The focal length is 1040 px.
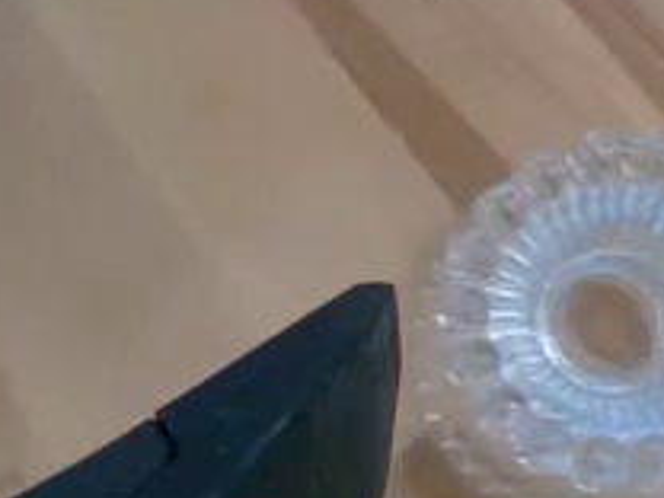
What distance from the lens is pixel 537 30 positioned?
0.664 ft

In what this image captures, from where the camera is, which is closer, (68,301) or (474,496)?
(474,496)

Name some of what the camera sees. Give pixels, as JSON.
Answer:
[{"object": "clear glass candle stick holder", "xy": [611, 330]}]

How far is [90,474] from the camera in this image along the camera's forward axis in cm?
7.2

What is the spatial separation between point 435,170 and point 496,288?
0.086ft

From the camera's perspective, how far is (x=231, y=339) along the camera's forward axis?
0.21 metres

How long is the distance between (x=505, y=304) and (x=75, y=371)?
0.08m

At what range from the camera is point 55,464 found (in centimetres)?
21.2

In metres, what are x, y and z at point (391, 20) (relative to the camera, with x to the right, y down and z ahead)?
(0.012, -0.046, 0.209)

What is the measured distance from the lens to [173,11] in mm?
220

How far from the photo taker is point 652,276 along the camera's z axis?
191 millimetres

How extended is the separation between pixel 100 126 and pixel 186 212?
0.084ft

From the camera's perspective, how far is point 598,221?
0.19 metres

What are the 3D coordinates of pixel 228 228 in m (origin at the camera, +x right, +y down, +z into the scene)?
(-0.019, -0.004, 0.211)

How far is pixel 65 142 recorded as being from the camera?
220mm

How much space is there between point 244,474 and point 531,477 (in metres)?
0.13

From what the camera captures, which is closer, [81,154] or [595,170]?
[595,170]
